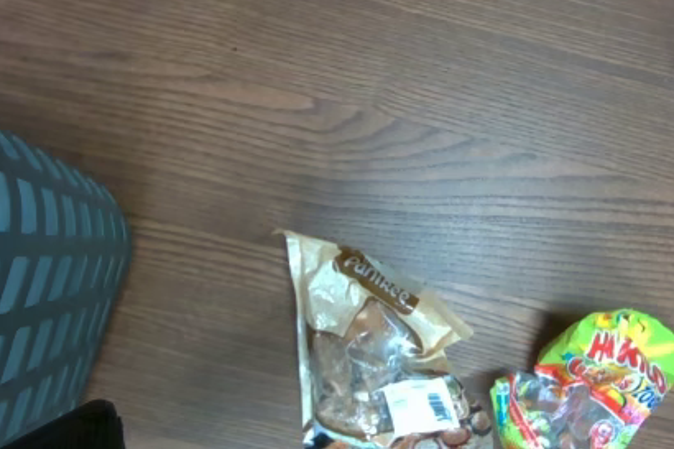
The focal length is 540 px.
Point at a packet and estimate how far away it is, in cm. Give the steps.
Location: (571, 408)
Endpoints: (537, 364), (627, 444)
Apparent span = sqrt((627 - 537)^2 + (444 - 364)^2) = 120 px
Physical span ≈ 9.2 cm
Depth = focal length * physical span / apparent span = 540 * 9.2 / 120 = 41.4 cm
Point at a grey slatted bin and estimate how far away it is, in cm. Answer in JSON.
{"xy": [2, 249], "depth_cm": 21.6}
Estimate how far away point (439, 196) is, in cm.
43.5
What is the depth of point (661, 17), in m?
0.455
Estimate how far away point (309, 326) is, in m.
0.412
